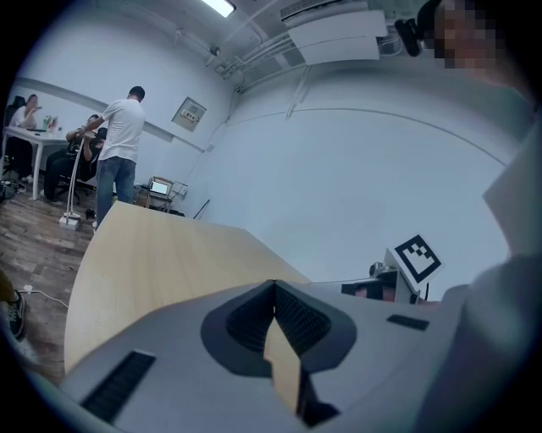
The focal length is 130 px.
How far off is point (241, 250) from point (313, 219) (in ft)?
1.656

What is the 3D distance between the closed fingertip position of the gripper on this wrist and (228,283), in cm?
39.1

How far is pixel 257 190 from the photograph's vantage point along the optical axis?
120.9 centimetres

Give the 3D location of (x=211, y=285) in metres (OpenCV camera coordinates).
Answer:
(-0.196, 0.224, 0.366)

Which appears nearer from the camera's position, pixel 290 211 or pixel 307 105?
pixel 290 211

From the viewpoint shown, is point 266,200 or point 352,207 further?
point 266,200

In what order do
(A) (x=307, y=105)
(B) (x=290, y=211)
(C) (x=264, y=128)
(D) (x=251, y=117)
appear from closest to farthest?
(B) (x=290, y=211)
(A) (x=307, y=105)
(C) (x=264, y=128)
(D) (x=251, y=117)

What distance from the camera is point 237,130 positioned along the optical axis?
1818mm

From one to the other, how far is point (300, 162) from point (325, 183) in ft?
0.978

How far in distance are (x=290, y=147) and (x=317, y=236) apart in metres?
0.836

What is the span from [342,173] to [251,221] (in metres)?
0.846

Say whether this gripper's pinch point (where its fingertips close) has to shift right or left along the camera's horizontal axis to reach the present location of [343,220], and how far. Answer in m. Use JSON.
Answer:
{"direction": "right", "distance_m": 0.434}

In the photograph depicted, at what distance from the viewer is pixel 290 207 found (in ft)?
3.161

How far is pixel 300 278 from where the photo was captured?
0.710 metres

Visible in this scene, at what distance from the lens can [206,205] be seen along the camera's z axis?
176.2 cm

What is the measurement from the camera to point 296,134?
108.6 cm

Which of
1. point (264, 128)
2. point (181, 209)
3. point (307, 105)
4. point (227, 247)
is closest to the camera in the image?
point (227, 247)

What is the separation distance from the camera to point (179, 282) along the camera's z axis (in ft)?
1.005

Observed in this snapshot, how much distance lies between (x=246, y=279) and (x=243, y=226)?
0.764 m

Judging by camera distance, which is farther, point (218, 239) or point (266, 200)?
point (266, 200)

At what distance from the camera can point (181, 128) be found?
179.4cm

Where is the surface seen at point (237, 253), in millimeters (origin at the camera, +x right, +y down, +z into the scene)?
(-182, 197, 661)

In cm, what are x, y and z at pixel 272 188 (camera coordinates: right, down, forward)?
(0.8, -25.4, 110.9)

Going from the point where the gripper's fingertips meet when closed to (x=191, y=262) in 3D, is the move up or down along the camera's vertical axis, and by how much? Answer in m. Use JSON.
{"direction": "down", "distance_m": 0.115}

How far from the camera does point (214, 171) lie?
1869 millimetres

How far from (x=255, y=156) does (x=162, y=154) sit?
189.3 cm

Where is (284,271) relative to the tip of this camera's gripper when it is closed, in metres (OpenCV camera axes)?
(0.072, 0.273, 0.607)
